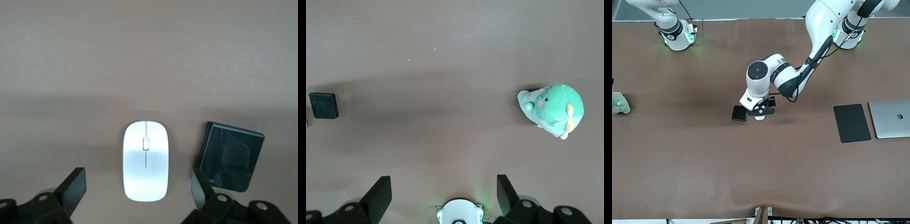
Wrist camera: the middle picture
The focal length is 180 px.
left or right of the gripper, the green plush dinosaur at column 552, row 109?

right

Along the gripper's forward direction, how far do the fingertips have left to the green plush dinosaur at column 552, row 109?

24.6 cm

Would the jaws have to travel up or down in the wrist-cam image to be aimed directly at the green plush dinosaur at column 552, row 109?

up

